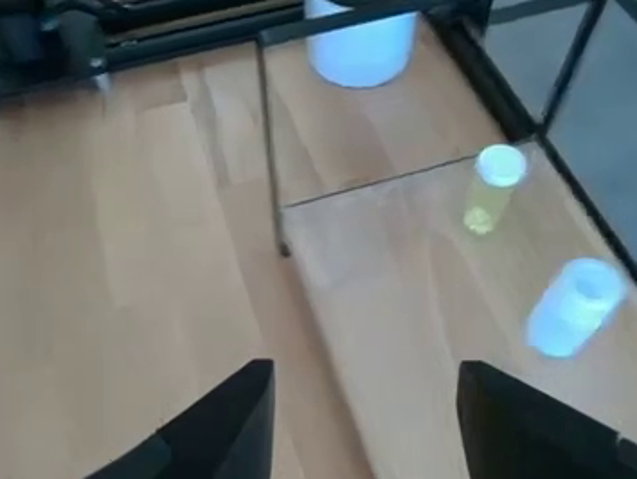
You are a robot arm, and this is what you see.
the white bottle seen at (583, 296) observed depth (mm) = 295
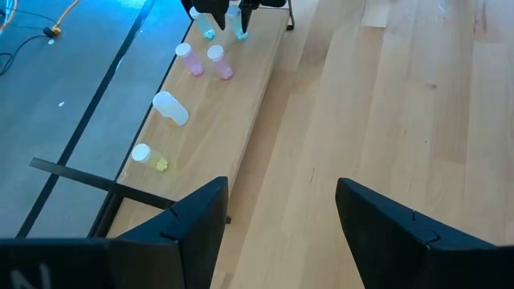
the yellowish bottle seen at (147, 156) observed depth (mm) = 370
